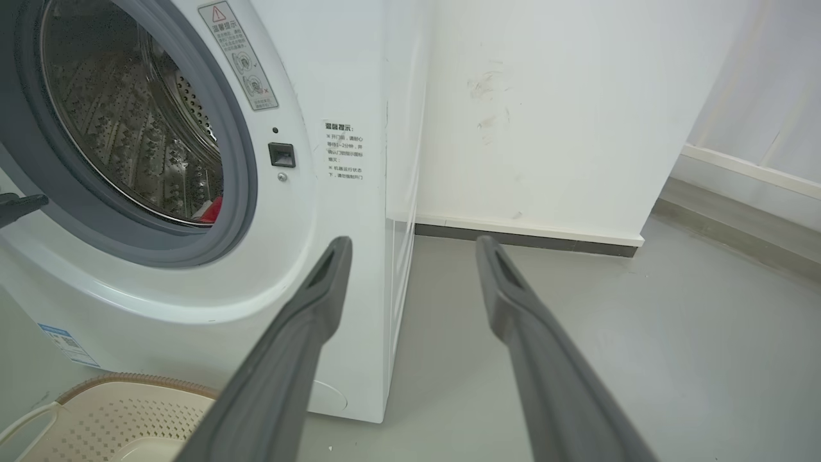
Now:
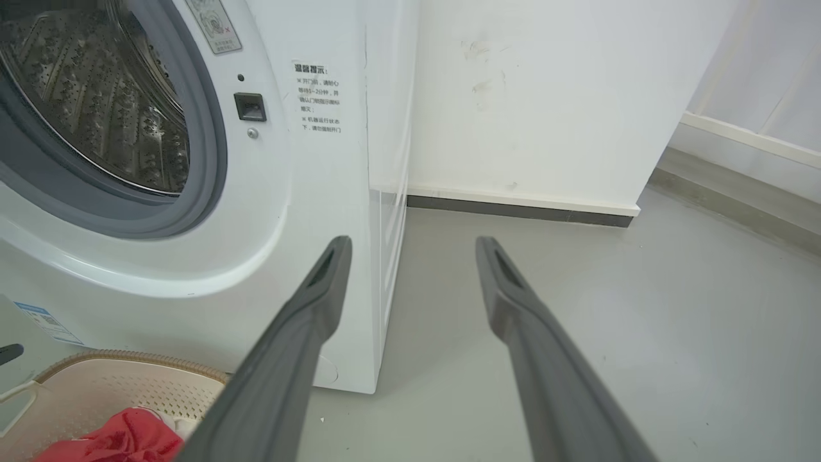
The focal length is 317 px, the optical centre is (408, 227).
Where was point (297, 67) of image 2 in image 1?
[328, 125]
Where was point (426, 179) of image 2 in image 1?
[434, 208]
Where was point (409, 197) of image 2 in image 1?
[417, 226]
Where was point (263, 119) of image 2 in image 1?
[292, 165]
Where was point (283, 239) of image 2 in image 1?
[303, 272]
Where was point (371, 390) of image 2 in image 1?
[378, 419]
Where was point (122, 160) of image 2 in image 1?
[148, 190]
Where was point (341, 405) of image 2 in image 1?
[349, 433]
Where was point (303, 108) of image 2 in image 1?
[330, 158]
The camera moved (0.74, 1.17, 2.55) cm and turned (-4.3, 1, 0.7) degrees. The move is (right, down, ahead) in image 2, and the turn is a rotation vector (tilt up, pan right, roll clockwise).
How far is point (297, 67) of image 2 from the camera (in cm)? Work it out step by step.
Same point in image 1: (328, 125)
Lens distortion: small
Without the rotation = (328, 125) rotated by (4.3, -1, -0.7) degrees = (318, 99)
Disparity in y = 99 - 67 = 32 px
Pixels from centre = 99 - 227 = -128 px
Depth = (focal length × move down - pixels from centre × move ahead) / disparity = (317 × 1.17 - (-128) × 2.55) / 32 = (370.89 - (-326.4)) / 32 = 697.29 / 32 = 21.8 cm
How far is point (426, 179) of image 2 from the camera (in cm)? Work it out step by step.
Same point in image 1: (434, 208)
Lens distortion: small
Without the rotation = (434, 208) rotated by (4.3, -1, -0.7) degrees = (428, 184)
Disparity in y = 184 - 179 = 5 px, too small to triangulate
Depth by eye ≈ 95.1 cm
